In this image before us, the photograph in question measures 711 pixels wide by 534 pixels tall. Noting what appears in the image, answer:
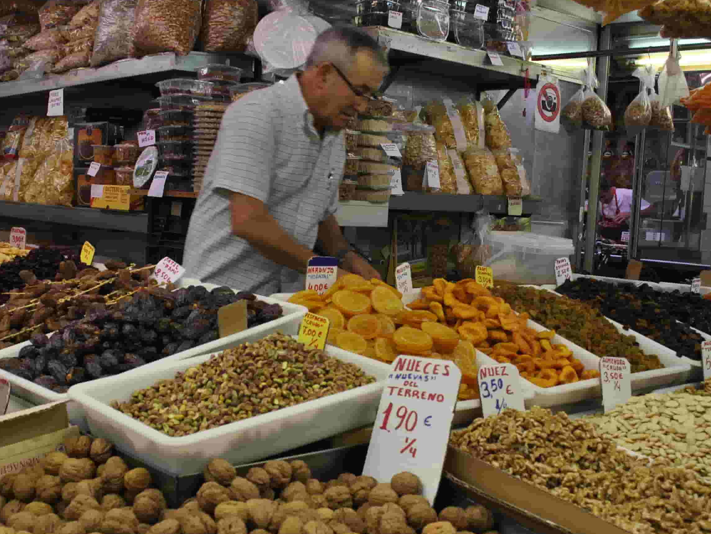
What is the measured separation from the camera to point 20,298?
222 cm

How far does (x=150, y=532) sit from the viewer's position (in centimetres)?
109

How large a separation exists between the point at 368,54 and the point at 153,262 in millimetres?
1168

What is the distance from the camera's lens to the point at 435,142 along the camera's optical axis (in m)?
3.69

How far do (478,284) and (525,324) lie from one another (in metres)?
0.23

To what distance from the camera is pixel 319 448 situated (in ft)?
4.96

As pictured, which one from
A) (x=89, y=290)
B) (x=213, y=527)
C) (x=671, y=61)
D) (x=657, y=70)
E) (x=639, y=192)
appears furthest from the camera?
(x=639, y=192)

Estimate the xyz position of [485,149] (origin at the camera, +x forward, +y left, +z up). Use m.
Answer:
(3.92, -0.62, 0.56)

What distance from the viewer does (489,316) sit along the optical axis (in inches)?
85.2

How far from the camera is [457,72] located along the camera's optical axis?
12.9ft

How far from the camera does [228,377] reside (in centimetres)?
150

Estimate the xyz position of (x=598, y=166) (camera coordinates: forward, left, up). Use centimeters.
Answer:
(473, -138, 57)

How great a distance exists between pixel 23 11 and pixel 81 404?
3474 mm

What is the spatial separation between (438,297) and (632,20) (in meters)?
3.74

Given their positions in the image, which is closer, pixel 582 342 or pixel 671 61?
pixel 582 342

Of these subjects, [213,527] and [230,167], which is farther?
[230,167]

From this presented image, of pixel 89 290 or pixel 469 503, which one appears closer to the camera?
pixel 469 503

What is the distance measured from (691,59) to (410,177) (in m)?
3.19

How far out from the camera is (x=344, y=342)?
177 cm

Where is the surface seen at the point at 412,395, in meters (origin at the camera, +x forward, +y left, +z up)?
(1.40, -0.10, -0.22)

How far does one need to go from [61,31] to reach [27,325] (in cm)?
216

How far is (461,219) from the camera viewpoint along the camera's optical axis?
425 cm

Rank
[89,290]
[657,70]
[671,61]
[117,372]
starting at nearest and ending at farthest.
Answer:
[117,372]
[89,290]
[671,61]
[657,70]
